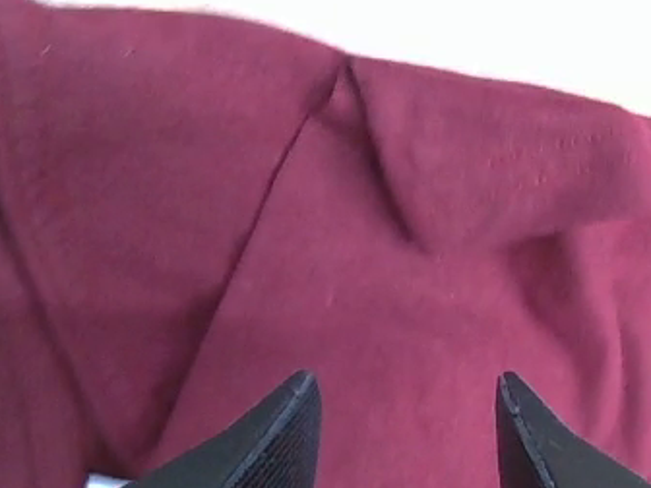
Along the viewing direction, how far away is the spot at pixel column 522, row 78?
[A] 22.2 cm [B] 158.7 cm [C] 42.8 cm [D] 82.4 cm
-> [A] 22.2 cm
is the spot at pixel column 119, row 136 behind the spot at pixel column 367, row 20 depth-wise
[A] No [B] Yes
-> [A] No
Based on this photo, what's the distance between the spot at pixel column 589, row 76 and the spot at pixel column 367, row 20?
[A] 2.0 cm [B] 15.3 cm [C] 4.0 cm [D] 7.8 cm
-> [D] 7.8 cm
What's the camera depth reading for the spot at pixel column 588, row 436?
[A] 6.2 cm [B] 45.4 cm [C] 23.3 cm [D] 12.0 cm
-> [C] 23.3 cm
